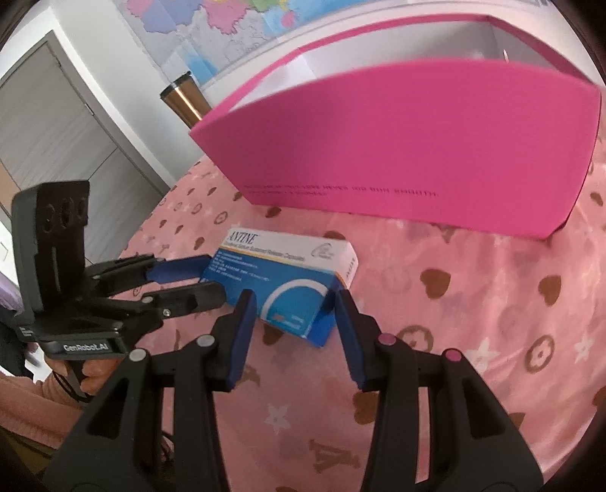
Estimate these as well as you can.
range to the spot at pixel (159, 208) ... 420 mm
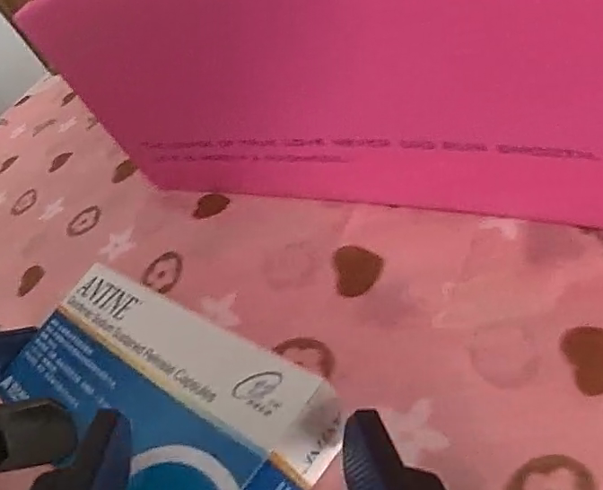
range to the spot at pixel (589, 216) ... 144 mm
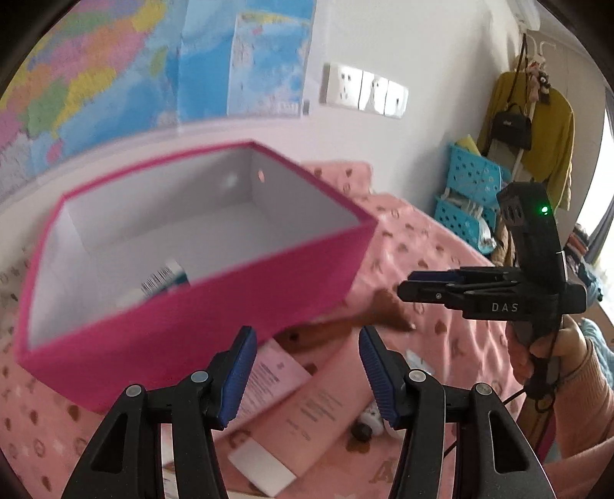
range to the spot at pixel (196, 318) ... 125 mm
